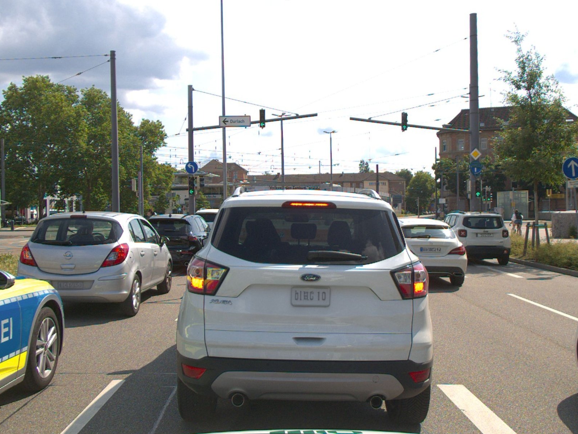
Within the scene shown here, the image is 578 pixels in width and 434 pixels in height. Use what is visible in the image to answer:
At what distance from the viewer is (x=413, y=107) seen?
28487mm

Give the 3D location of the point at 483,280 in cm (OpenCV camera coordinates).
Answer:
(463, 143, 1391)

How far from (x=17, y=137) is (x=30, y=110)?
12.8 feet

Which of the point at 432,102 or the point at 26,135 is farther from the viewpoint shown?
the point at 26,135

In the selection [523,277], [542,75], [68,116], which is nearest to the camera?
[523,277]

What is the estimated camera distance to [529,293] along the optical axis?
11618mm

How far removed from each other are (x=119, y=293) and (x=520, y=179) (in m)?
16.7

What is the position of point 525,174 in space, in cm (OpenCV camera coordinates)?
(833, -141, 2063)

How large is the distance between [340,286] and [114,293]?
5.37 m

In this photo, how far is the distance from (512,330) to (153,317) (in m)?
5.06

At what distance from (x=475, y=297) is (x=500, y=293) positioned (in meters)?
0.69

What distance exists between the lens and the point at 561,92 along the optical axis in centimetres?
1921

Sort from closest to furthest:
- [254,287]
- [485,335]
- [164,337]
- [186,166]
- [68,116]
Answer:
[254,287], [164,337], [485,335], [186,166], [68,116]

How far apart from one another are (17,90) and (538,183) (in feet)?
248

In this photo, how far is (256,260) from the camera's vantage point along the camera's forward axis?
3.66 meters

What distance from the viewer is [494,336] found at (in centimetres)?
756

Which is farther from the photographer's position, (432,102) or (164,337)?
(432,102)

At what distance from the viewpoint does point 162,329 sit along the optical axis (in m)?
7.67

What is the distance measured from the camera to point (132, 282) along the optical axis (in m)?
8.32

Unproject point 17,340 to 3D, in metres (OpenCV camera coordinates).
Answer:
(-1.99, 0.86, 4.27)

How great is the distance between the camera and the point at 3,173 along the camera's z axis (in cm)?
7344

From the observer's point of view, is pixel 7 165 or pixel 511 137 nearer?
pixel 511 137

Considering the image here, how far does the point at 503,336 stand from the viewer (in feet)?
24.7
